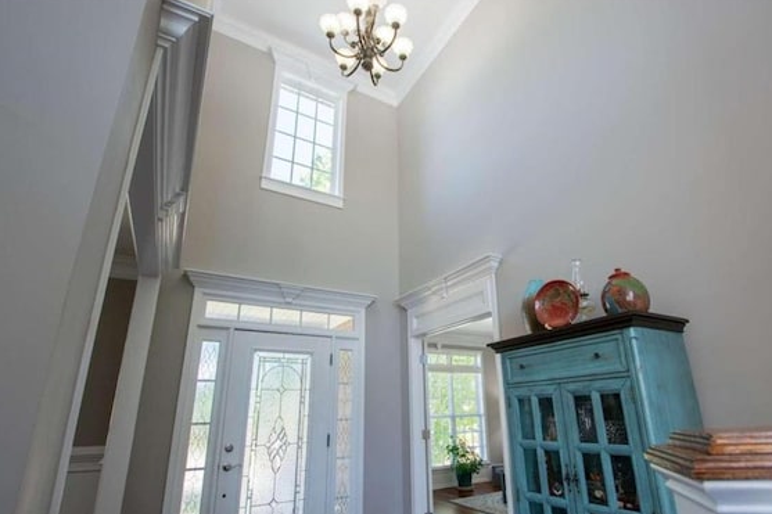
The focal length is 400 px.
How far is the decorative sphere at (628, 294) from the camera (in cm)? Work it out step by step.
Endpoints: (600, 296), (650, 296)
Actual size ≈ 26.6 cm
Size in pixels = 650 − 600 = 50 px
Distance = focal length × actual size / size in pixels = 400 × 26.6 / 50 = 212.8 cm
